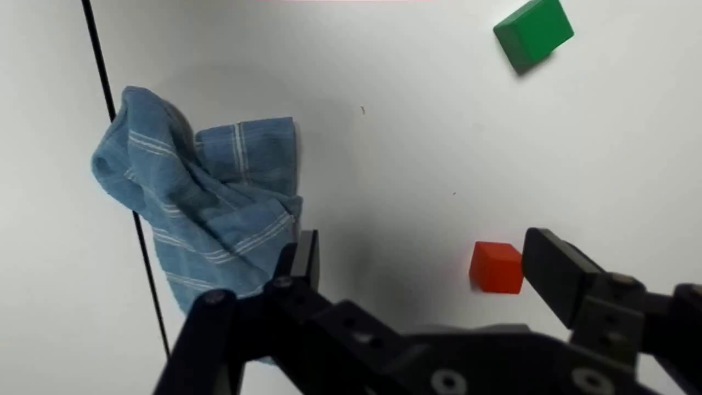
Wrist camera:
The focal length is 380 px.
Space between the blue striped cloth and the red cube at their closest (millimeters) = 233
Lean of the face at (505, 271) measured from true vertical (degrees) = 87
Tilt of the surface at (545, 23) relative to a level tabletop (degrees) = 1
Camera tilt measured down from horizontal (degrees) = 73
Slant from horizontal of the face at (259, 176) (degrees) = 15
